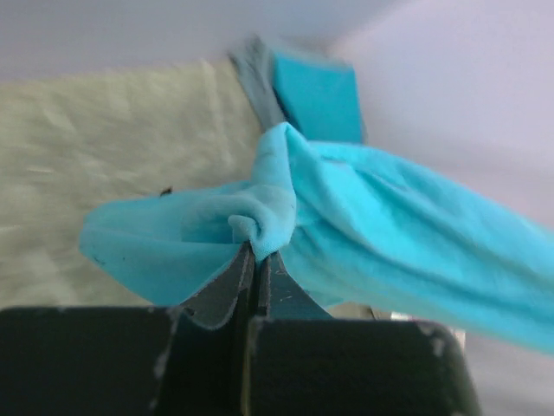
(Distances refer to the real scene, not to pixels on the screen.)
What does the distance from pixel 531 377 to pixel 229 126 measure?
84.8 cm

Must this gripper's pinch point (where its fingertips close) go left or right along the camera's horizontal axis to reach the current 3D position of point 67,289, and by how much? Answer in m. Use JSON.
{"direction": "left", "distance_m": 0.212}

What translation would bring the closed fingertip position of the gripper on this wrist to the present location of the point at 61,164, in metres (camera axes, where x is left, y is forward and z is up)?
(0.229, 0.218, 0.068)

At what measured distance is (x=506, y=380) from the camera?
0.792 meters

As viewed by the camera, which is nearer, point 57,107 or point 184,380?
point 184,380

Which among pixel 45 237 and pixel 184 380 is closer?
pixel 184 380

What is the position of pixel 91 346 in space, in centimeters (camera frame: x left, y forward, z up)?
(1.7, 3.2, -1.3)

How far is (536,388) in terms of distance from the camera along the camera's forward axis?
75.3 centimetres

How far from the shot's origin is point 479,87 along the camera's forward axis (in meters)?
0.621

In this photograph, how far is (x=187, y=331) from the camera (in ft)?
0.132

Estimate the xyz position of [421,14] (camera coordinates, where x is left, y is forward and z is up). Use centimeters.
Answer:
(-27.7, 63.8, 37.3)

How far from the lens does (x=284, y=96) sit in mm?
565

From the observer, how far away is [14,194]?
0.335 meters

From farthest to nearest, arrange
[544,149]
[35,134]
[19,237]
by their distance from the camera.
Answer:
[544,149], [35,134], [19,237]

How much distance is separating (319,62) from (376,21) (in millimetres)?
136

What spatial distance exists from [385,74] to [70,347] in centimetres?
79.3

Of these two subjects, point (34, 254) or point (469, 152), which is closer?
point (34, 254)

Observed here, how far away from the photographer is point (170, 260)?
155 millimetres

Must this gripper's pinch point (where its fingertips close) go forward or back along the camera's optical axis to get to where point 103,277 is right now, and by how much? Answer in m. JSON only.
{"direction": "forward", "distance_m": 0.227}

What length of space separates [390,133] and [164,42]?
20.86 inches

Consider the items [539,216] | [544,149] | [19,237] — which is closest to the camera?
[19,237]

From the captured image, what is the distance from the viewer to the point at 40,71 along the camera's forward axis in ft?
1.155

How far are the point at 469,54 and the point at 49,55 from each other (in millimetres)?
656

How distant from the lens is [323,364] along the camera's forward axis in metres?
0.031

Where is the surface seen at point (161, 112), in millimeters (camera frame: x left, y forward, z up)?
(156, 461, 134)

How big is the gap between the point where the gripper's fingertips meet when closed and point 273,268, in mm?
39

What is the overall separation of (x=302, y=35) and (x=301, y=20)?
6.6 centimetres
